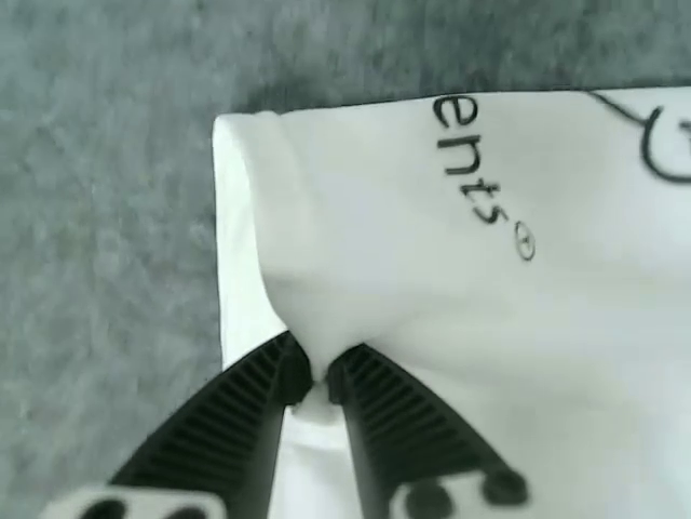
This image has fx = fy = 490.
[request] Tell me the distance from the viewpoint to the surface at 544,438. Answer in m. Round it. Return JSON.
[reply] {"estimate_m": 0.15}
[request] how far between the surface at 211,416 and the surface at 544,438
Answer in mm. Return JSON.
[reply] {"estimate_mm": 103}
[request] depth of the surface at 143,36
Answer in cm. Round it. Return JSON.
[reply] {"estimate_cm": 15}
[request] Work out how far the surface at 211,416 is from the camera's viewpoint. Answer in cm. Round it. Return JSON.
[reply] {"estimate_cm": 10}
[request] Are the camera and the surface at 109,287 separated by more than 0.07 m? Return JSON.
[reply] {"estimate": true}
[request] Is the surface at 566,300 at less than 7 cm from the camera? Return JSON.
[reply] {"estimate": false}
